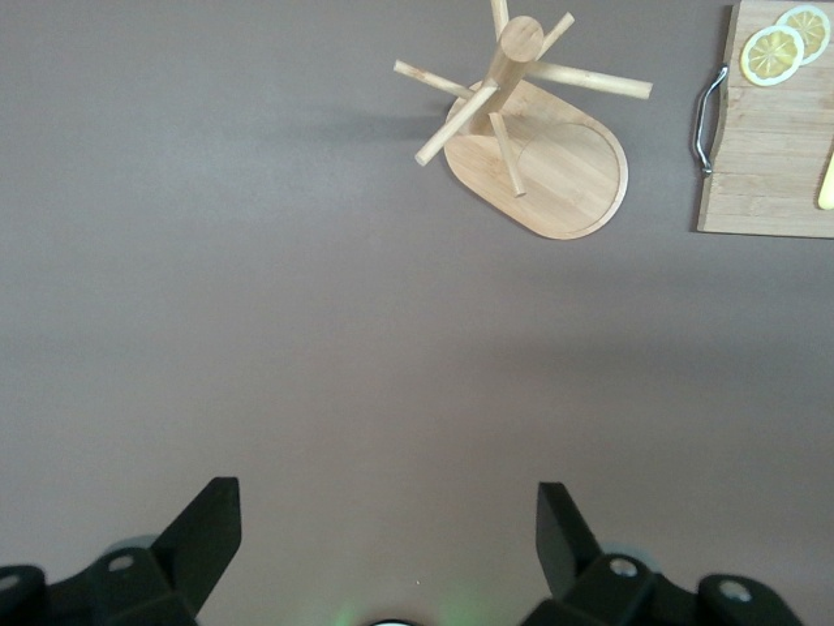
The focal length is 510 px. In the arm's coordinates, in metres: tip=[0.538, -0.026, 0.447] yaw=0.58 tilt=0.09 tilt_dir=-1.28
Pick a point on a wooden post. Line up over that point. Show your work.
Wooden post: at (523, 35)
Where the gripper would land: (421, 306)
Error right in the image ≈ 0.068 m
Error up in the image ≈ 0.197 m
Image right, in the arm's axes = (cos(yaw), sin(yaw)) = (cos(0.58), sin(0.58)) = (0.836, 0.548)
Image up, in the arm's axes = (-sin(yaw), cos(yaw)) = (-0.548, 0.836)
Move = error right × image right + error up × image up = 0.068 × (0.836, 0.548) + 0.197 × (-0.548, 0.836) = (-0.051, 0.202) m
New position = tip + move = (0.538, -0.026) + (-0.051, 0.202) = (0.487, 0.176) m
Length of the move = √((-0.051)² + 0.202²) = 0.208 m
Lined up before the move (within 0.02 m)? 0.208 ≥ 0.02, so no
